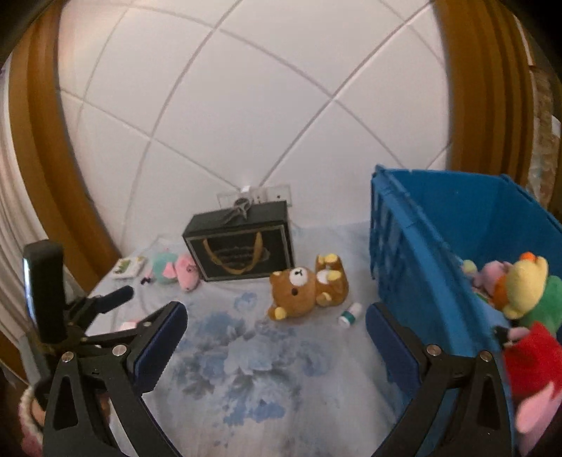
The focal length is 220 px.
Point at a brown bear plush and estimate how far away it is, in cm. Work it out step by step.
Location: (297, 289)
Edge pixels: (298, 267), (311, 310)
Size in the image = sqrt((311 - 298)^2 + (310 - 267)^2) = 45 px
Physical size: about 9.9 cm
Depth = focal length * physical size / size in the image = 220 * 9.9 / 45 = 48.4 cm
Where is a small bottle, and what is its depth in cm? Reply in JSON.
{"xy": [352, 313], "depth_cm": 42.9}
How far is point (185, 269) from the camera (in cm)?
59.9
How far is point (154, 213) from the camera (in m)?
0.757
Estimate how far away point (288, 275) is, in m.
0.464
